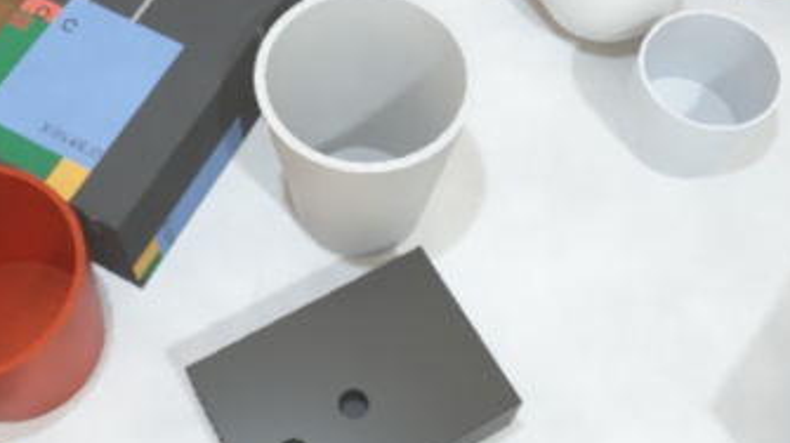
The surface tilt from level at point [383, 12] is 83 deg.
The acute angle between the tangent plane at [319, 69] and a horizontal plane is 83 deg.
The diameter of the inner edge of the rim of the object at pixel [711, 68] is 5 centimeters.
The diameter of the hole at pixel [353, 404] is 1 centimeter.
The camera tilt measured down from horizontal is 64 deg.
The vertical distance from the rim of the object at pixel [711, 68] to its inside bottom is 4 centimeters.
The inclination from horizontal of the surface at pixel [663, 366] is 0 deg.
